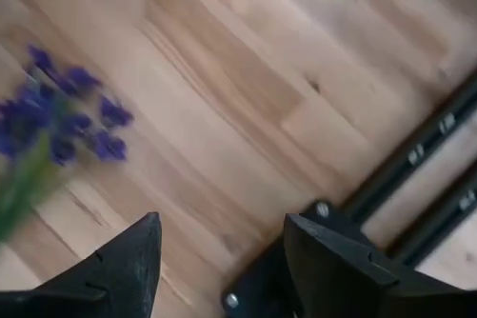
My fingers vs the black frame rail @ (421, 152): how far apart, left to right in m? Roughly is fine. Tell me briefly. Looks like 0.18 metres right.
Please say if the purple flower @ (50, 124) is on the left or right of the tool. Tell me briefly. Looks like left.
What's the approach-axis offset to the purple flower @ (50, 124) from the fingertips in m? Roughly is fine. Tell me briefly. I'd say 0.17 metres.
